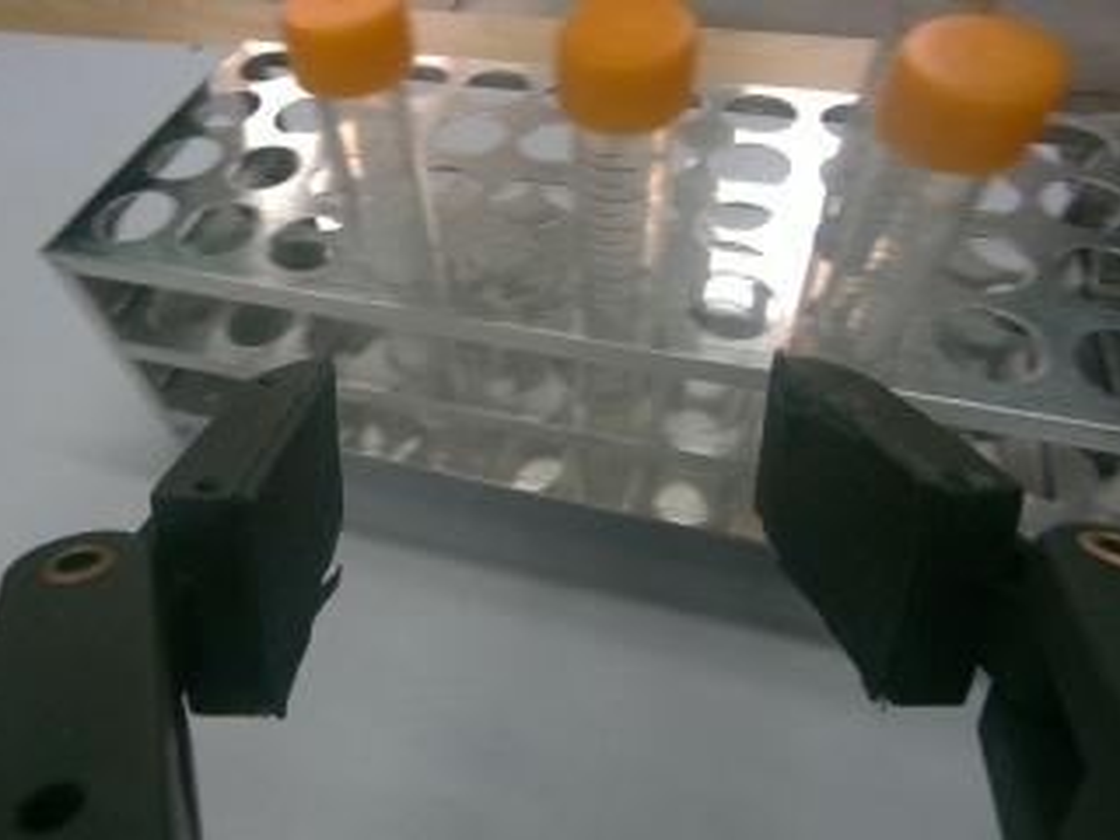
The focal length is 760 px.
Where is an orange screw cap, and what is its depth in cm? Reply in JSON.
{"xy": [978, 75], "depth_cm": 9.6}
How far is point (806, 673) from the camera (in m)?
0.176
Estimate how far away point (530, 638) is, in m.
0.186
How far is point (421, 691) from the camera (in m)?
0.181
